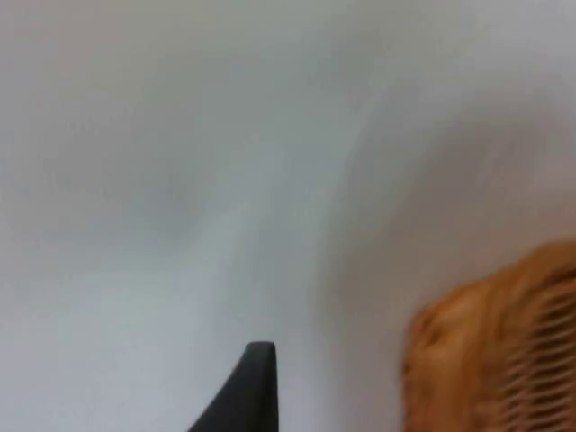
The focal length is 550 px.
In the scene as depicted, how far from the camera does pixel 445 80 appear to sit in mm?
187

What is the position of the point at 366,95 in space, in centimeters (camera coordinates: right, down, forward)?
(2.4, -4.2, 17.7)

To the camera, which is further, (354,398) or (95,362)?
(354,398)

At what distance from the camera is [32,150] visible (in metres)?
0.146

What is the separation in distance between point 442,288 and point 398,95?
0.073 m

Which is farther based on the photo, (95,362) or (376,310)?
(376,310)

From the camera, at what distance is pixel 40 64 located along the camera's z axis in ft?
0.463

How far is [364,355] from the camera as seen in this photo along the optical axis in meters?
0.200

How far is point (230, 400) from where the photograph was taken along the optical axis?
0.412 feet

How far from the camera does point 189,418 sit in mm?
181

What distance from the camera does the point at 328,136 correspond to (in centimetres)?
17.6

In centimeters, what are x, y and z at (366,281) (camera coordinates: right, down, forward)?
(2.7, 2.0, 19.5)

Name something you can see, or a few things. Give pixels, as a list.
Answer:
- wicker basket (495, 352)

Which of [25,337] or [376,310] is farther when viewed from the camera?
[376,310]

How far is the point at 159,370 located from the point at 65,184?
6.5 cm

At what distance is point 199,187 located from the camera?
0.543ft

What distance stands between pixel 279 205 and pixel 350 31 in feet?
0.189

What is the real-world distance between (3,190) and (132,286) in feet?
0.144
